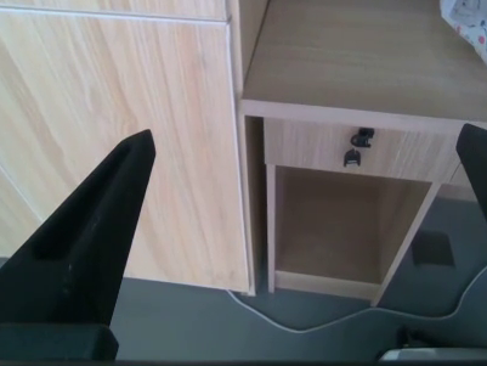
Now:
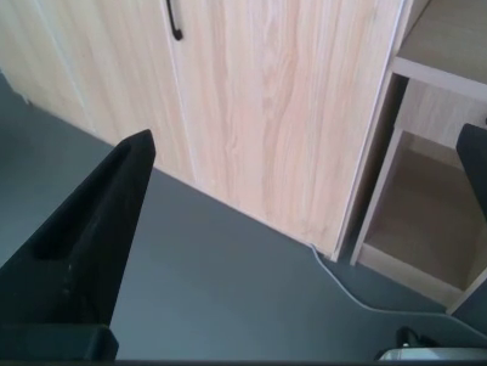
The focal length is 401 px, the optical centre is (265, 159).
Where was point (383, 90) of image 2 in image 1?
[240, 134]
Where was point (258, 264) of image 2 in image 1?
[174, 330]
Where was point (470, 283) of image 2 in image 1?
[384, 276]
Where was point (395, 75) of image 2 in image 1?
[248, 118]
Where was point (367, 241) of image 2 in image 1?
[278, 268]
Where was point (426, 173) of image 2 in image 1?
[315, 175]
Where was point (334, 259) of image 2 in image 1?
[252, 294]
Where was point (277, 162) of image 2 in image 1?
[157, 225]
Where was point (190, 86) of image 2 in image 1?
[24, 175]
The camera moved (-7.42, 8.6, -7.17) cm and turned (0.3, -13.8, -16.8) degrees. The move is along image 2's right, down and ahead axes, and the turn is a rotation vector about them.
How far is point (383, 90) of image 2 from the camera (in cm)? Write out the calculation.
Match in image 1: (240, 134)
Lens distortion: small
Corrected for the turn = (240, 134) rotated by (-0.3, 13.8, 16.8) degrees = (344, 144)
Disparity in y = 144 - 90 = 54 px
Pixels from centre = 144 - 159 = -15 px
Depth = (focal length * move down - pixels from centre * move ahead) / disparity = (401 * 8.6 - (-15) * (-7.17)) / 54 = (3448.6 - 107.55) / 54 = 3341.05 / 54 = 61.9 cm
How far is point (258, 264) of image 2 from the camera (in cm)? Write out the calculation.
Match in image 1: (174, 330)
Lens distortion: small
Corrected for the turn = (174, 330) rotated by (-0.3, 13.8, 16.8) degrees = (227, 307)
Disparity in y = 307 - 264 = 43 px
Pixels from centre = 307 - 159 = 148 px
Depth = (focal length * move down - pixels from centre * move ahead) / disparity = (401 * 8.6 - 148 * (-7.17)) / 43 = (3448.6 - (-1061.16)) / 43 = 4509.76 / 43 = 104.9 cm
